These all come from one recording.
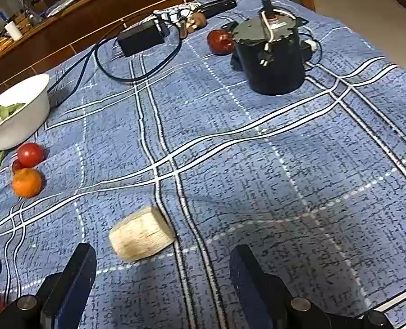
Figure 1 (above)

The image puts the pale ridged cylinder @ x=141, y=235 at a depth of 14.9 cm.
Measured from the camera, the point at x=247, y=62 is 21.8 cm away.
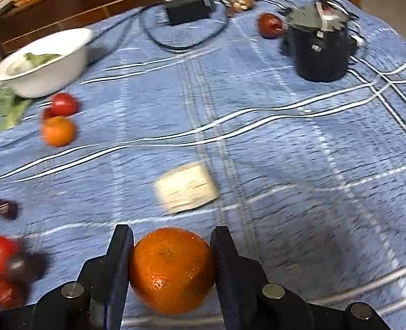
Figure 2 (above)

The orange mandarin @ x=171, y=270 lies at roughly 9.8 cm from the camera.
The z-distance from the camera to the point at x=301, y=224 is 16.2 cm.
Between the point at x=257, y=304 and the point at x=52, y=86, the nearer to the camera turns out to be the point at x=257, y=304.
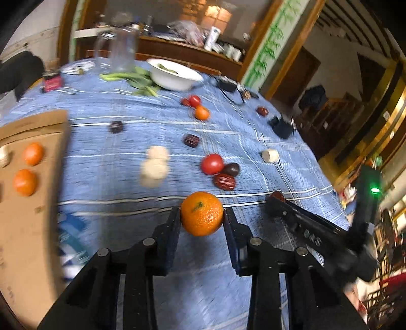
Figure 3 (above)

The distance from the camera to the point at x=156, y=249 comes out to 7.4 cm.
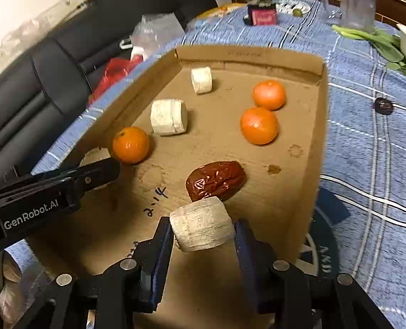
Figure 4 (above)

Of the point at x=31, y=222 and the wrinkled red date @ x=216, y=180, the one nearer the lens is the point at x=31, y=222.
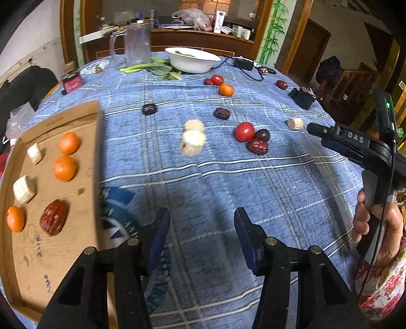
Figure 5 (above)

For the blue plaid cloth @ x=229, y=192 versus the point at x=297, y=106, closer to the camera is the blue plaid cloth @ x=229, y=192.
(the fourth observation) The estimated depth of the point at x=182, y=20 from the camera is 97.7 cm.
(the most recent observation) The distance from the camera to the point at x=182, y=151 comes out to 19.6 cm.
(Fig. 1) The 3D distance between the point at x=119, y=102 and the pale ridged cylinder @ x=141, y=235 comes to 20.1 cm.
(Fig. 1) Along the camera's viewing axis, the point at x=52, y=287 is 7.6 cm out.
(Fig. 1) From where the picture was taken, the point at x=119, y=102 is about 30.4 cm away.
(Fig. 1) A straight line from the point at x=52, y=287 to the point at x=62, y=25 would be 90.6 cm long.
